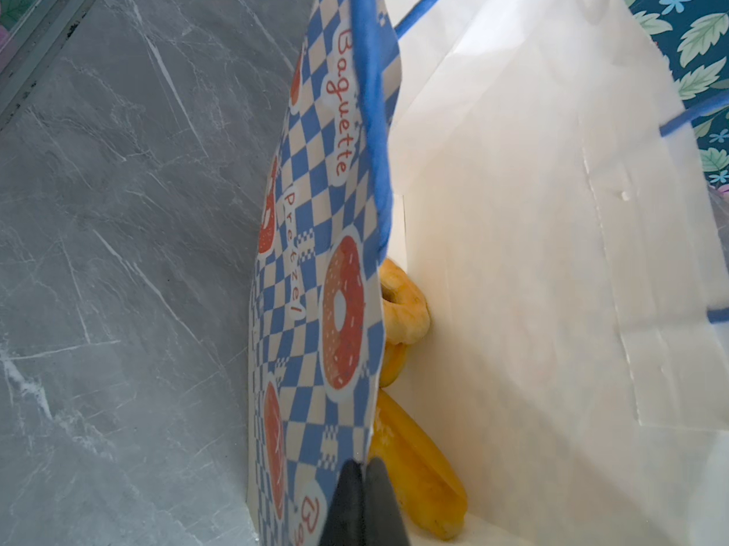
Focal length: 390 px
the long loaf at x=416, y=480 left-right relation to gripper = right
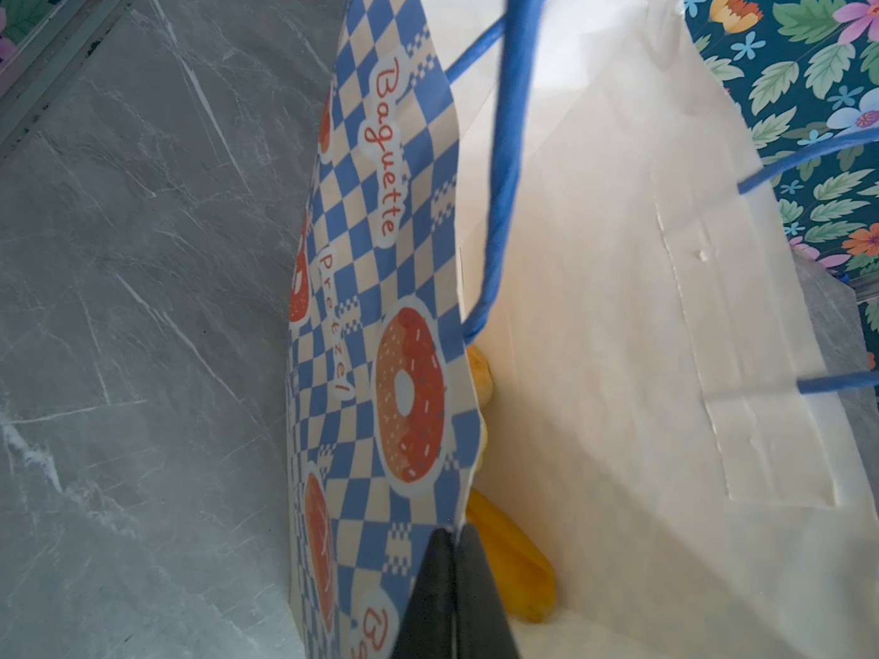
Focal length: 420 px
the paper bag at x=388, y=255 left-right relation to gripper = left
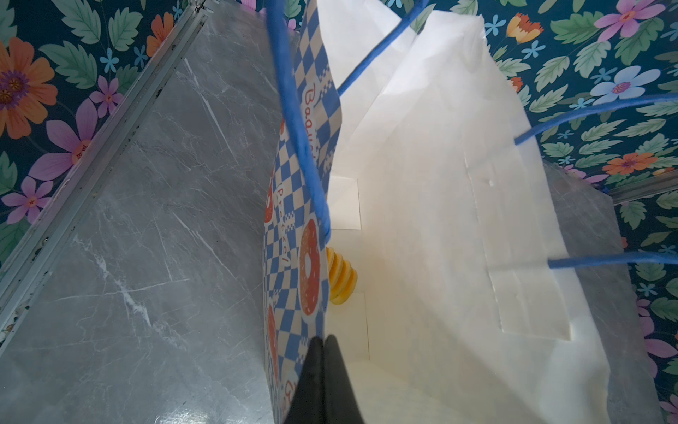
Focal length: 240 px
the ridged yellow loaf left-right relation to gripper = right
